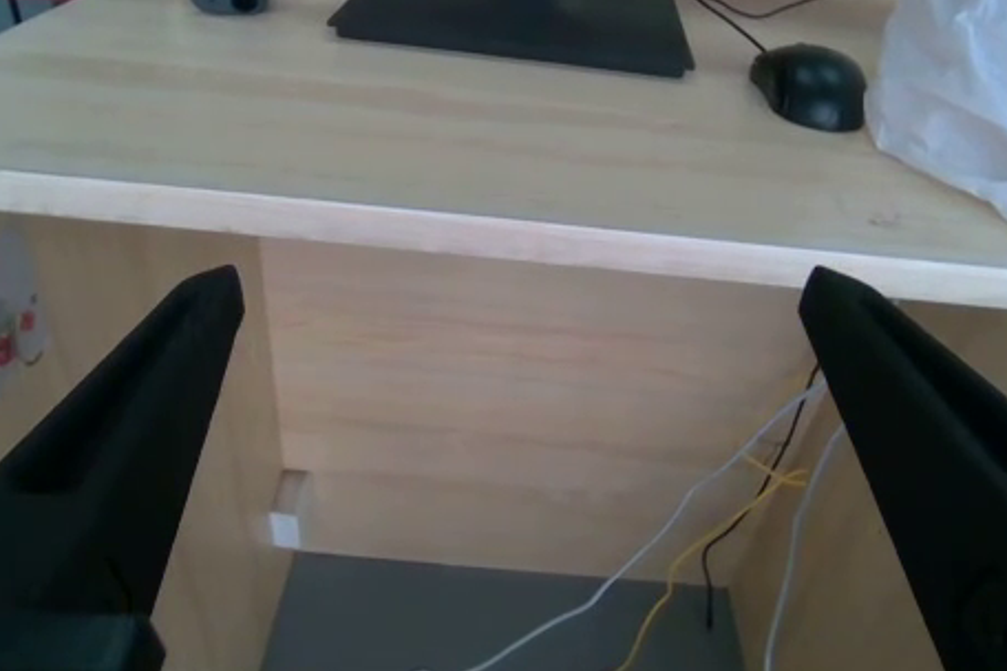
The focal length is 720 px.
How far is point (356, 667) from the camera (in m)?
1.038
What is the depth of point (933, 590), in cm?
9.2
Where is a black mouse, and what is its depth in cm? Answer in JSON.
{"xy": [811, 82], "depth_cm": 38.6}
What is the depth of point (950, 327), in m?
0.702
